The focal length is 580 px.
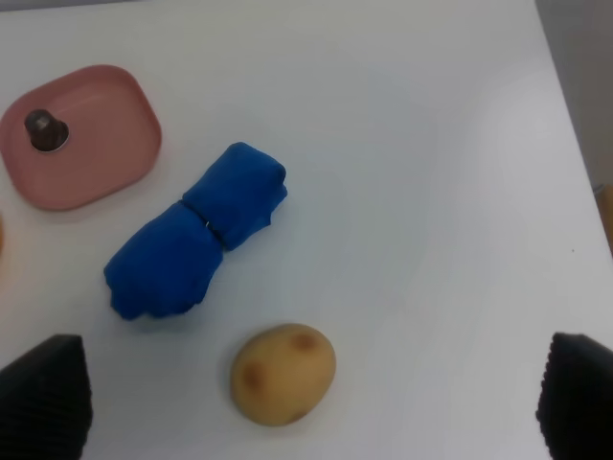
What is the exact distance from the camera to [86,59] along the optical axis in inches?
22.26

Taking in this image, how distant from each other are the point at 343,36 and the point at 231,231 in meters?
0.25

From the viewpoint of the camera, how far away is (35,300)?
47.4cm

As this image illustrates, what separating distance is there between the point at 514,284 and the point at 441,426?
128 mm

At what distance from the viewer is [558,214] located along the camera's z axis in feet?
1.61

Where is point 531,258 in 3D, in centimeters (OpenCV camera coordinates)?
(17.9, 2.2, 47.4)

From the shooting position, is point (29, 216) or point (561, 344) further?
point (29, 216)

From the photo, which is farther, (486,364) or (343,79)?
(343,79)

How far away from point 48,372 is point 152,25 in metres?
0.55

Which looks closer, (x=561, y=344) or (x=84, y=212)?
(x=561, y=344)

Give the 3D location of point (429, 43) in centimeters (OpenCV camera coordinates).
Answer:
(11.7, -18.1, 56.9)

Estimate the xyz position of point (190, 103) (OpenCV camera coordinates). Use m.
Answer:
(-0.110, -0.119, 0.546)

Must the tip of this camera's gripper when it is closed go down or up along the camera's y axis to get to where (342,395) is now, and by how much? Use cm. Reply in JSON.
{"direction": "down", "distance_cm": 9.1}

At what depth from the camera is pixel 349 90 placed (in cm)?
54.7

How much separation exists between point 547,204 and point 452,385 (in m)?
0.18

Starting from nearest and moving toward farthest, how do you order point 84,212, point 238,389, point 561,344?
point 561,344 → point 238,389 → point 84,212

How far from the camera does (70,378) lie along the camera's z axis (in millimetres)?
110

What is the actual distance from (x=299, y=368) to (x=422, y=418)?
0.346 ft

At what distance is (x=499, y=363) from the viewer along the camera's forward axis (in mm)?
438

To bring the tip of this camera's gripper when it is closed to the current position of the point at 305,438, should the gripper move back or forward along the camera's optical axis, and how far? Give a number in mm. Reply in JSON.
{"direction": "forward", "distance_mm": 299}

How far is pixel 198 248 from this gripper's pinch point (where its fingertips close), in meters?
0.33

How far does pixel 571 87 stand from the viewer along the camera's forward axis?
60.4 centimetres

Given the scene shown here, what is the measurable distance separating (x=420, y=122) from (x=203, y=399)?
0.993 ft

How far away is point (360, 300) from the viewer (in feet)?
1.51

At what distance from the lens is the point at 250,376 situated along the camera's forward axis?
1.264 feet

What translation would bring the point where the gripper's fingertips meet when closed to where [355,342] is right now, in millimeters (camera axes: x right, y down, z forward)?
(34, 56, 327)

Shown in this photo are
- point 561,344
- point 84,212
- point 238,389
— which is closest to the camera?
point 561,344
